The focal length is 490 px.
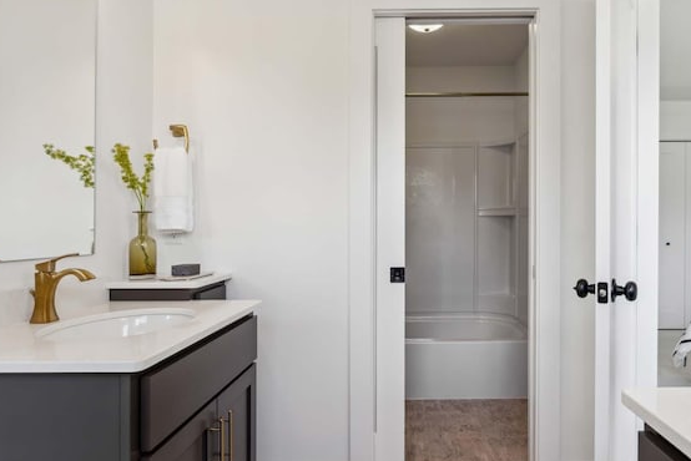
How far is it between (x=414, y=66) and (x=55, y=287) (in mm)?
3478

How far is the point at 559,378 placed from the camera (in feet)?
7.09

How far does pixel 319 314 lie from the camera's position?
221 centimetres

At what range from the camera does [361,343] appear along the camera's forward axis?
7.15ft

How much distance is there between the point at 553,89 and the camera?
2136mm

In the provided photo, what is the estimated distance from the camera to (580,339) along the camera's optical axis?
2173 mm

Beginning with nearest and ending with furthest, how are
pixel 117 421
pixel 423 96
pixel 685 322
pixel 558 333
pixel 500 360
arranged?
1. pixel 117 421
2. pixel 558 333
3. pixel 685 322
4. pixel 500 360
5. pixel 423 96

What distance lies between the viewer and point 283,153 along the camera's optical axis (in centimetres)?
220

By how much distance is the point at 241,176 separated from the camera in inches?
86.7

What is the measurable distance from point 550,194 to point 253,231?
133 cm

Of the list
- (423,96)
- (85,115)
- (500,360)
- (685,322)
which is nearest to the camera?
(85,115)

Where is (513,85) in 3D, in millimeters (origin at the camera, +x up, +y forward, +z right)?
(1245, 4155, 1436)

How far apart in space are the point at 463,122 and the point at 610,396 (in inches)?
118

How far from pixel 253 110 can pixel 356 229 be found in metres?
0.71

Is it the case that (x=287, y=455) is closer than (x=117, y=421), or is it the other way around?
(x=117, y=421)

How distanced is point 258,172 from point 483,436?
1.93 m

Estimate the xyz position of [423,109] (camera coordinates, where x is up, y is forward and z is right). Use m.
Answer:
(1.07, 4.26, 0.68)

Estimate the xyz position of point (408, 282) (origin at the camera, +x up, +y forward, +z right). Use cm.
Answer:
(-45, 430, 55)

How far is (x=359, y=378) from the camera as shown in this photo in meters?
2.18

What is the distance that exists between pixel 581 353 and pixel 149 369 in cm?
188

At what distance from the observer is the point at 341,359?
7.23 feet

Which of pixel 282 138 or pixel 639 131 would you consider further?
pixel 282 138

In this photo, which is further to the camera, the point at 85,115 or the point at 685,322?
the point at 685,322
